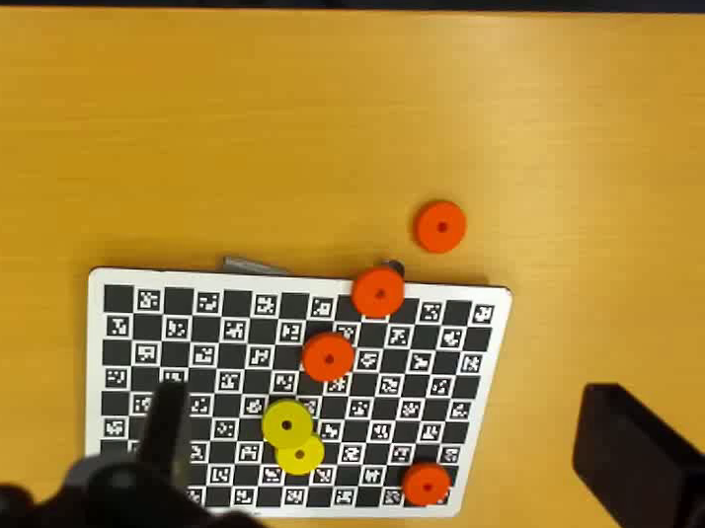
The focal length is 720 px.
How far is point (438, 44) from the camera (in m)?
0.480
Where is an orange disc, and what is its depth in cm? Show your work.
Position in the image: (441, 218)
Edge pixels: (415, 226), (466, 226)
Apparent size = 466 - 415 = 51 px
True size ≈ 3.7 cm
Distance from the camera = focal length * true size / apparent size = 720 * 3.7 / 51 = 52.2 cm
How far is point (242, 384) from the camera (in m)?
0.521
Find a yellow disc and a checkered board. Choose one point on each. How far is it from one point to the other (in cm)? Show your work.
Yellow disc: at (288, 420), depth ≈ 53.0 cm
Checkered board: at (209, 330), depth ≈ 50.2 cm
Offset in the image plane ≈ 8.8 cm
Depth offset = 53.0 - 50.2 = 2.8 cm
Distance = sqrt(offset in the image plane^2 + depth offset^2) = sqrt(8.8^2 + 2.8^2) = 9.2 cm
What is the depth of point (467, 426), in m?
0.559
